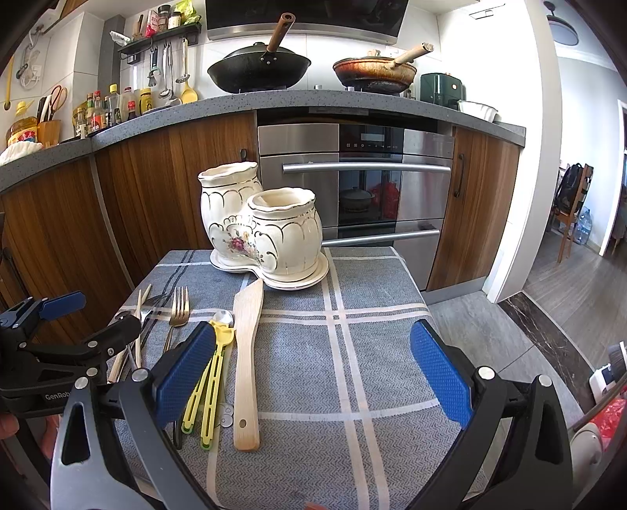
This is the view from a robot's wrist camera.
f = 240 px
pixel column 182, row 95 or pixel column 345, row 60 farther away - pixel column 182, row 95
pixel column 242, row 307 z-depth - 27.5 centimetres
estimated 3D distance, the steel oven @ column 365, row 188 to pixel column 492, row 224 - 64.9 centimetres
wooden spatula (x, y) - column 247, row 353
